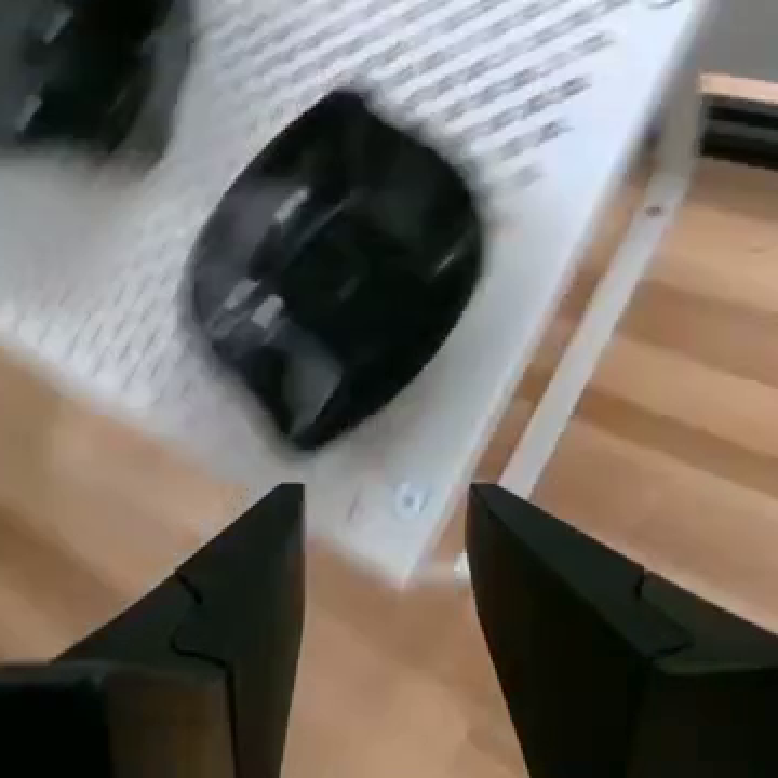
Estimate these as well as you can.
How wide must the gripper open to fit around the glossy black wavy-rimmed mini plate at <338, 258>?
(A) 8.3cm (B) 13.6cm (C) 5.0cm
(A) 8.3cm

